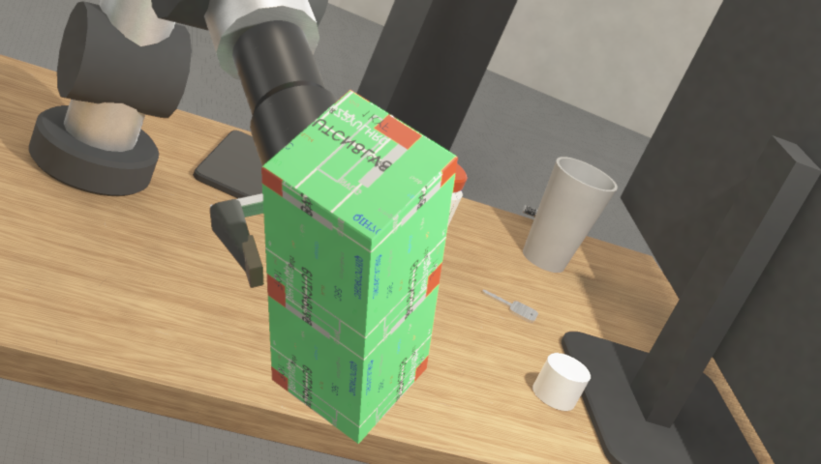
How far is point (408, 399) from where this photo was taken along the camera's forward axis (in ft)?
3.352

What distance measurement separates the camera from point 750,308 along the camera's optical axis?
1.072 metres

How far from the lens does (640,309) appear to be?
1.375 m

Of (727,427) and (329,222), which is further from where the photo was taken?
(727,427)

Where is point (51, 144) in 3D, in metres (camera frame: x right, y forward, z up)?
(-0.312, 1.100, 0.076)

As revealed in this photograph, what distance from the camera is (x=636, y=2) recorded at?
419.1 cm

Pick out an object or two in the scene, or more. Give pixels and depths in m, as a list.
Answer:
- cup (566,213): 1.332 m
- phone (232,166): 1.262 m

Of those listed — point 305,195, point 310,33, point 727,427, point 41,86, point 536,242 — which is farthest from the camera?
point 536,242

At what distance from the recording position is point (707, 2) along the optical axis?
4.176 meters

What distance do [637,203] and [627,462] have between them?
0.372 metres

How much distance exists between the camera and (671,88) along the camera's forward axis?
4.300 metres

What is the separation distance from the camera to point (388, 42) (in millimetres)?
3128

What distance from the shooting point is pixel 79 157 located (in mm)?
1095

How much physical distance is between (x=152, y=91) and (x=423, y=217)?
0.542 m

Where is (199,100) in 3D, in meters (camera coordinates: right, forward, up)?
(-0.510, 3.063, 0.320)

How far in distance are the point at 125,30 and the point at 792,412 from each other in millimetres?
628

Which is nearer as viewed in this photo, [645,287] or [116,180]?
[116,180]

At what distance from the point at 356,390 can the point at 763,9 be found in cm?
70.3
